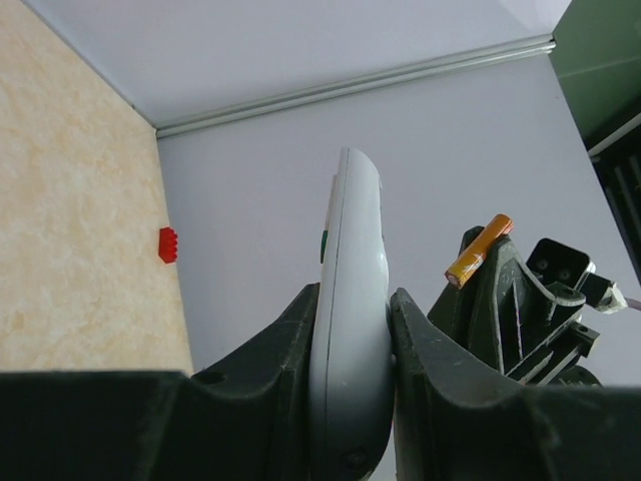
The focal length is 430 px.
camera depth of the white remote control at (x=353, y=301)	11 centimeters
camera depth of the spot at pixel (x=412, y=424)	8 centimeters
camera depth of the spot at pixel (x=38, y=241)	52 centimeters
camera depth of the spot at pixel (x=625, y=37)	156 centimeters
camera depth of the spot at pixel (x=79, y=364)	53 centimeters
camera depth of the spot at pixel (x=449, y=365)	8 centimeters
